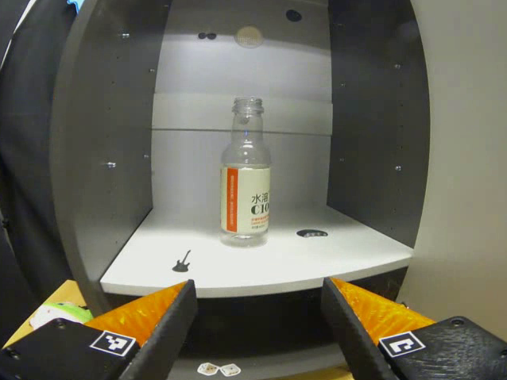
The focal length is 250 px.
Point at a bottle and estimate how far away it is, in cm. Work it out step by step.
Pixel: (246, 155)
Opposite edges: (221, 171), (270, 172)
Span in pixels = sqrt((270 - 221)^2 + (172 - 171)^2) = 49 px
Real span ≈ 5.4 cm
Distance = focal length * real span / span in pixels = 250 * 5.4 / 49 = 27.6 cm
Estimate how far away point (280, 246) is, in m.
0.296
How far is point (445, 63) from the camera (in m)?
0.193
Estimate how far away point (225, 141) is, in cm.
43.8
